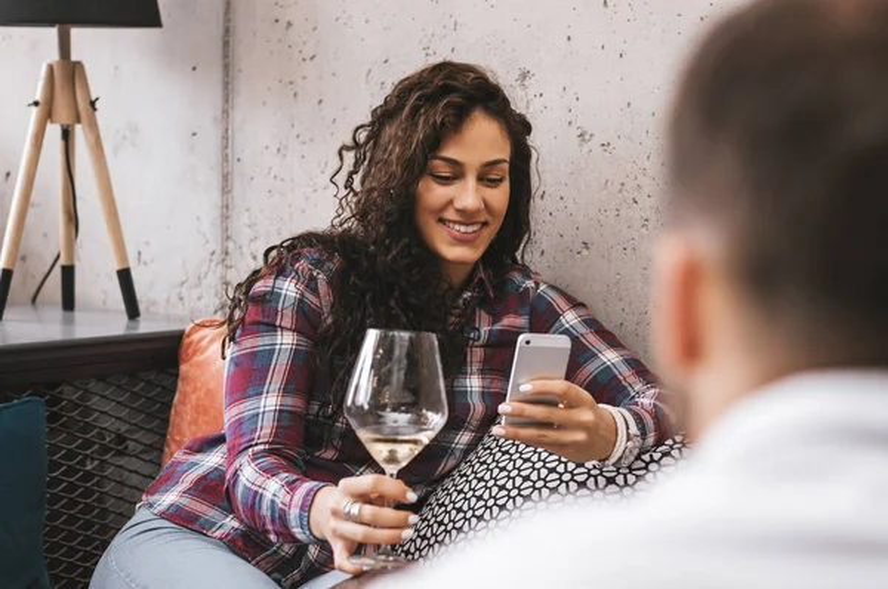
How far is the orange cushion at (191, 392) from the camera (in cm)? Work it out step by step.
Endpoints: (192, 323), (170, 459)
True span ≈ 27.4 cm
Span in pixels = √((192 - 170)² + (459 - 323)²) = 138 px
Focal length ≈ 1270 px
Depth = focal length × true span / span in pixels = 1270 × 27.4 / 138 = 252.2 cm
